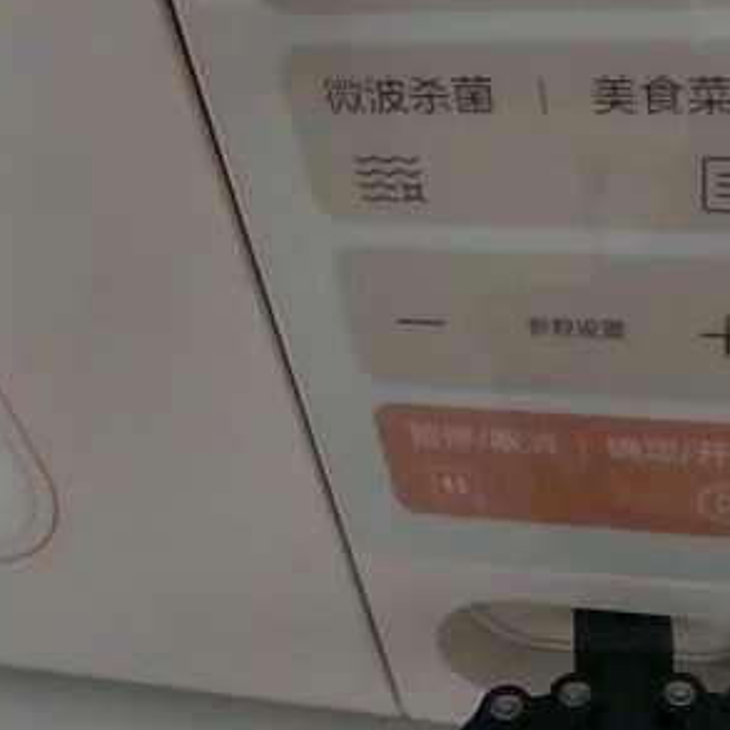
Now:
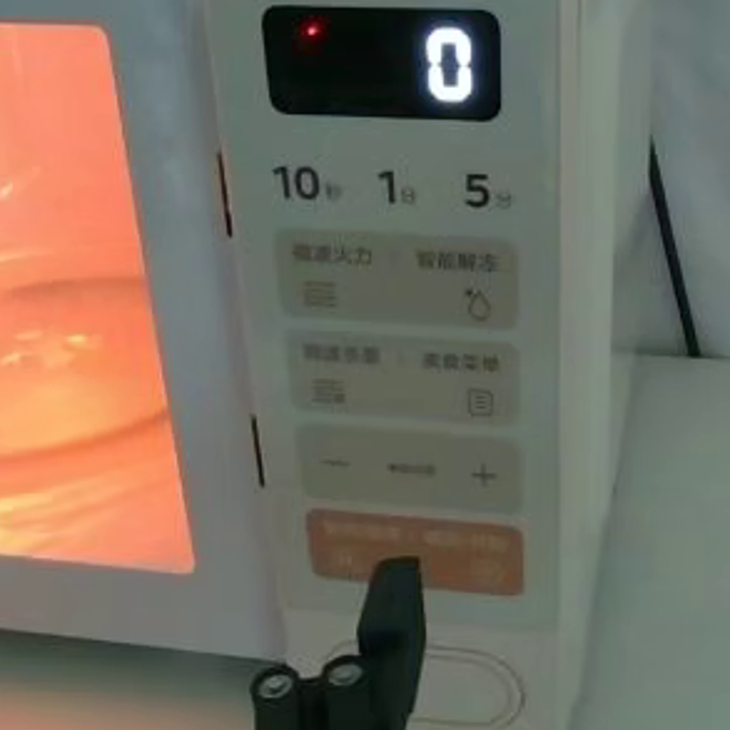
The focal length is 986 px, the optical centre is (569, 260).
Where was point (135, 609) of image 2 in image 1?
[119, 553]
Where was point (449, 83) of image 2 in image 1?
out of view
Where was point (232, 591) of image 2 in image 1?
[267, 531]
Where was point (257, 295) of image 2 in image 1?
out of view
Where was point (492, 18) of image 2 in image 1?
out of view
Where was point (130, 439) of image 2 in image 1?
hidden
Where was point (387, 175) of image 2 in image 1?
out of view
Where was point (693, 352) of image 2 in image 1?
out of view
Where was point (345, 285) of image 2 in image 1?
out of view
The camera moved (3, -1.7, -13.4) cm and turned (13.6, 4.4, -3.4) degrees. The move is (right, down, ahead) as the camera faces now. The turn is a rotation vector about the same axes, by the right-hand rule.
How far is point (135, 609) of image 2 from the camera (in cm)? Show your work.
In image 1: (119, 553)
Lens distortion: small
Corrected for the turn = (119, 553) rotated by (-13.6, -4.4, 3.4) degrees = (-59, 817)
Shift in y = 817 - 609 = 208 px
Pixels from centre = 817 - 260 = 557 px
Depth = (focal length * move down - pixels from centre * move ahead) / shift = (986 * (-1.7) - 557 * (-13.4)) / 208 = (-1676.2 - (-7463.8)) / 208 = 5787.6 / 208 = 27.8 cm
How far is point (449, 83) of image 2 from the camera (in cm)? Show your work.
In image 1: out of view, so can't triangulate
Depth ≈ 21.2 cm
